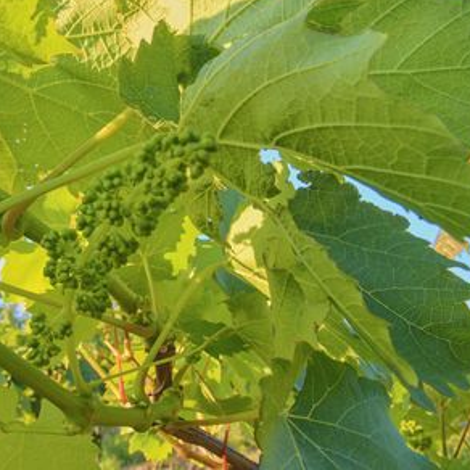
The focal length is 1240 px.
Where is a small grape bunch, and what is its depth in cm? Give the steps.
Position in the image: (123, 216)
Opposite edges: (61, 287), (193, 134)
Apparent size = √((193 − 61)² + (287 − 134)²) = 202 px
True size ≈ 7.9 cm
Distance from the camera = focal length × true size ÷ apparent size = 1240 × 7.9 ÷ 202 = 48.5 cm
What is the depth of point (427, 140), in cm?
43.2
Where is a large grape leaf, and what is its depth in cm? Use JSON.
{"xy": [346, 126], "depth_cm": 45.1}
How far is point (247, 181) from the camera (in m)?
0.51
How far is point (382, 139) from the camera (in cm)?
44.4
